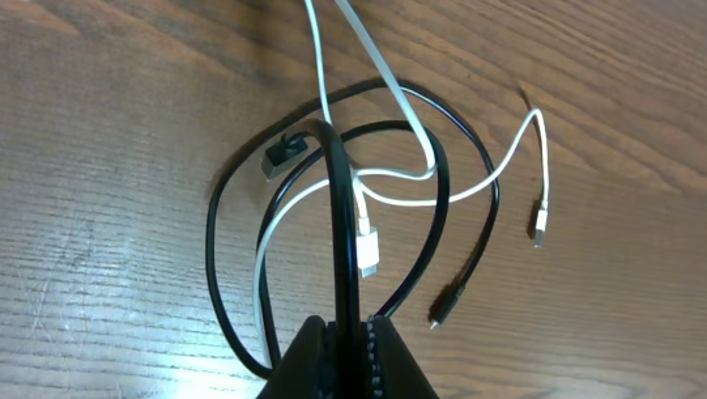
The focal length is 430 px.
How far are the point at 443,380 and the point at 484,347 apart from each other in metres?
0.039

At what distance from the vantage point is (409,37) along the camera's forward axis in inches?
10.12

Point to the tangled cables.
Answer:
(378, 79)

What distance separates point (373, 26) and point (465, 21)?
0.064 meters

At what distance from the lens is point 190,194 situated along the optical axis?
22.9 cm

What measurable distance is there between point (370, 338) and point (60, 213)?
0.643ft

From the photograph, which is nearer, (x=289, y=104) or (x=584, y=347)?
(x=289, y=104)

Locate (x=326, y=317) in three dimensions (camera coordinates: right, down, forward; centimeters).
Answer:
(-1.8, 7.4, 27.0)

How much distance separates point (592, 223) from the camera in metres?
0.336

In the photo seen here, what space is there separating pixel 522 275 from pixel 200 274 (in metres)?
0.228

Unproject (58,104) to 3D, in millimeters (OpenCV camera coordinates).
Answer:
(-143, -46, 201)

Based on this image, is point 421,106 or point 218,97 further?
point 421,106

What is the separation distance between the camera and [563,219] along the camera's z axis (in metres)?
0.324

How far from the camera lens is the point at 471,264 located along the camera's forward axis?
11.84 inches

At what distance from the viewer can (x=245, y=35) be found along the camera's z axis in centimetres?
22.5

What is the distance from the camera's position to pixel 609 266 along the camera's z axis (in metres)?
0.350

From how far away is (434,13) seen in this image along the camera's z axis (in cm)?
26.0
